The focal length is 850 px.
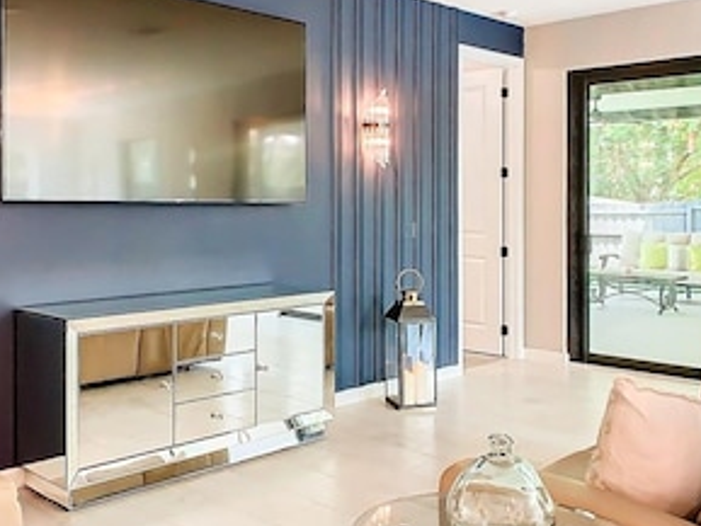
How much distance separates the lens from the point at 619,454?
84.5 inches

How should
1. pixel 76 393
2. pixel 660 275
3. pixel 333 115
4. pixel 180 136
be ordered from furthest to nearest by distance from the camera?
1. pixel 660 275
2. pixel 333 115
3. pixel 180 136
4. pixel 76 393

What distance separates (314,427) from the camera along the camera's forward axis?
4514mm

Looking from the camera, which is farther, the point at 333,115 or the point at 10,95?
the point at 333,115

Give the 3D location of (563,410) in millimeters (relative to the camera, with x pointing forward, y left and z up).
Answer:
(5347, -1261, -879)

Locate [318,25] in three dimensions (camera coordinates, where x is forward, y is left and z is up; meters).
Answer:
(5.05, 0.20, 1.43)

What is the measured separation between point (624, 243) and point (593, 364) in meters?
0.94

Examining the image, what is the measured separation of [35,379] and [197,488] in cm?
87

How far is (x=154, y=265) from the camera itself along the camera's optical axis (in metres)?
4.20

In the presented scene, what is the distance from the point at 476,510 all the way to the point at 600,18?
538 cm

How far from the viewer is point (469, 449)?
4.47 m

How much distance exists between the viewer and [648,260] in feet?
21.4

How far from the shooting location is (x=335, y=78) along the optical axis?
17.0 ft

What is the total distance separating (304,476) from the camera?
157 inches

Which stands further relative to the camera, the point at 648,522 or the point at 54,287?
the point at 54,287

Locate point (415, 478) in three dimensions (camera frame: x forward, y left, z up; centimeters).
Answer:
(400, -28, -98)

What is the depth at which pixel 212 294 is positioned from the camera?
166 inches

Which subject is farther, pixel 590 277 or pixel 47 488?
pixel 590 277

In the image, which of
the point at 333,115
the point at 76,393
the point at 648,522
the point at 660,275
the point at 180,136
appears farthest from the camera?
the point at 660,275

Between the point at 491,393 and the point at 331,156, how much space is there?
6.26ft

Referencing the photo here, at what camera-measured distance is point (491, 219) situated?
7014mm

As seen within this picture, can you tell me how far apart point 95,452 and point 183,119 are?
5.38 feet

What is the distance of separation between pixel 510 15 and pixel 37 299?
423cm
